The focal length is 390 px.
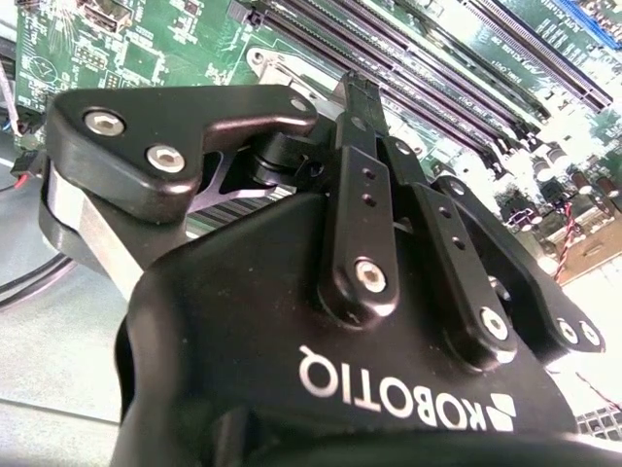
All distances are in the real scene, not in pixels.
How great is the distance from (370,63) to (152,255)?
0.460 feet

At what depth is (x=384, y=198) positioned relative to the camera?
8.5 centimetres

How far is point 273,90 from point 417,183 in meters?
0.047

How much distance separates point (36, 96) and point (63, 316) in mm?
109

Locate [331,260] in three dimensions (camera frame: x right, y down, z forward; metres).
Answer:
(0.004, 0.005, 0.064)

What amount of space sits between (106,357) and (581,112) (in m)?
0.257

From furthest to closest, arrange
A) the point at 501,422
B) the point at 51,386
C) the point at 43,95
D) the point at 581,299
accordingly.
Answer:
the point at 581,299
the point at 43,95
the point at 51,386
the point at 501,422

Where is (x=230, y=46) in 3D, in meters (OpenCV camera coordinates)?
(-0.035, -0.082, 0.170)

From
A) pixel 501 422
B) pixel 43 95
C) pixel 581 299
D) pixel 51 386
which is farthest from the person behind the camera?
pixel 581 299

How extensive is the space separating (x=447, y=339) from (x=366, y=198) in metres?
0.032

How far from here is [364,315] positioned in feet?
0.199

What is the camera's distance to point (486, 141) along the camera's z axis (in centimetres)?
19.7

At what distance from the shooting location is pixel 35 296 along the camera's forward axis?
0.586 feet

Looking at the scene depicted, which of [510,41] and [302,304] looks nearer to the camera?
[302,304]

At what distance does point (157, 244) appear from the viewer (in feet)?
0.232

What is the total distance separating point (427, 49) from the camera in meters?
0.165

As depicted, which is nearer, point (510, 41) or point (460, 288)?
point (460, 288)

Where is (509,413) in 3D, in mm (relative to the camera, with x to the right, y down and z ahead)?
(33, 30, 63)

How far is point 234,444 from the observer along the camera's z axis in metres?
0.043

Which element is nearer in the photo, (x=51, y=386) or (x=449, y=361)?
(x=449, y=361)

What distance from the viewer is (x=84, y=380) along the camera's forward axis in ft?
0.554

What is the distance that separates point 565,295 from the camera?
94 mm
